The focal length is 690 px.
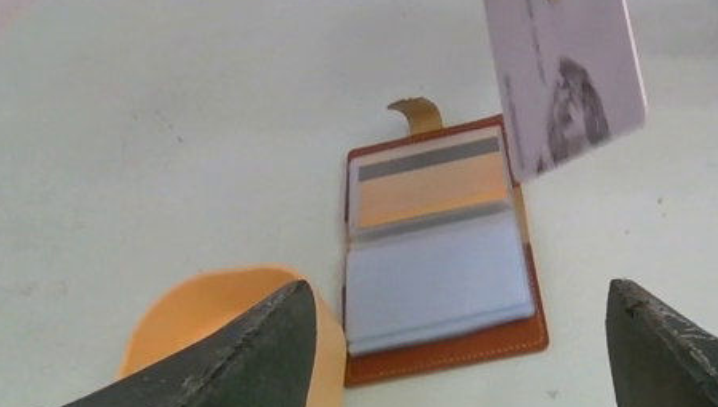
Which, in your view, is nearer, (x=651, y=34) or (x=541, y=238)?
(x=541, y=238)

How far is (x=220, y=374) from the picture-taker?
0.312 feet

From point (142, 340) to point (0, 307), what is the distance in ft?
0.548

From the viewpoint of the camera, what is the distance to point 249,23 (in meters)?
0.590

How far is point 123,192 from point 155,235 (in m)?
0.059

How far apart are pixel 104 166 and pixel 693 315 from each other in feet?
1.373

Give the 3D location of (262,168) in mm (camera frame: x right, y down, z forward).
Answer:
(-61, -23, 469)

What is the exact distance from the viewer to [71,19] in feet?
2.298

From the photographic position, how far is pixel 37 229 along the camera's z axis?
0.515 meters

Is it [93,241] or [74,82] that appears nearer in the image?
[93,241]

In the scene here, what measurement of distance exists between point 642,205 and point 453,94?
0.152 meters

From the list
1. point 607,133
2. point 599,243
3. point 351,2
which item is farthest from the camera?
point 351,2

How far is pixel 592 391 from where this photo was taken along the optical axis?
29.4 centimetres

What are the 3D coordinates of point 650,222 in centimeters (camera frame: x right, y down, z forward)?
(15.0, 1.0, 33.5)

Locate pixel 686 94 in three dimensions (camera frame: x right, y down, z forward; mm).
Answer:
(191, -63, 376)

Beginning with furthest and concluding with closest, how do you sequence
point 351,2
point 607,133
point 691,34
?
point 351,2 > point 691,34 > point 607,133

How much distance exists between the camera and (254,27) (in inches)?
22.94

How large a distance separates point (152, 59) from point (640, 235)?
0.436 m

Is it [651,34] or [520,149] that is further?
[651,34]

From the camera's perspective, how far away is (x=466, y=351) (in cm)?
32.5

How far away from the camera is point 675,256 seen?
31.8 cm

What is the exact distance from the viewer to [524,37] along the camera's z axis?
0.533 feet

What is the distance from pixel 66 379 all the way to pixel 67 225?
0.126 meters
